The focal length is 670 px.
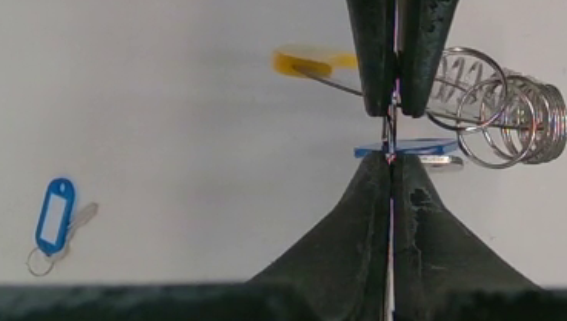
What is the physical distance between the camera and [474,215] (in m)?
0.31

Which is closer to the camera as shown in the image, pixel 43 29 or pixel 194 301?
pixel 194 301

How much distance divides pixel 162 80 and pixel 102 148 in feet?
0.20

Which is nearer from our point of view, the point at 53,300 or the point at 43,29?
the point at 53,300

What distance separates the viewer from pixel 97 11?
428 millimetres

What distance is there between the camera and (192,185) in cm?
39.9

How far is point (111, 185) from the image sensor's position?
0.43 metres

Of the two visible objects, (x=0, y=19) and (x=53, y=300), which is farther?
(x=0, y=19)

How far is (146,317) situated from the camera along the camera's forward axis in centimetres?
3.6

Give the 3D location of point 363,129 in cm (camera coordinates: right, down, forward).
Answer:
(4.2, -1.6, 34.1)

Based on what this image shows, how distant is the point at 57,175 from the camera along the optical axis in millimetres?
453

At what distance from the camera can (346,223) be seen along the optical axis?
0.10m

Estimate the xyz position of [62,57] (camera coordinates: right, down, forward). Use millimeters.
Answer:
(-138, -67, 446)

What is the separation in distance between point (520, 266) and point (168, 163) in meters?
0.21

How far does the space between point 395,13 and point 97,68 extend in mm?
338

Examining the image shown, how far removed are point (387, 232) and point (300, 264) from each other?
17 millimetres

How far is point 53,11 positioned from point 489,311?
0.46 metres

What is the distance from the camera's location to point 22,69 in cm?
46.4

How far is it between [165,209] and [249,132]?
0.07m

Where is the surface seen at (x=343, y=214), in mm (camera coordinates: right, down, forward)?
(10, 8, 108)

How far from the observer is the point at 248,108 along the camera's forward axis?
14.81 inches
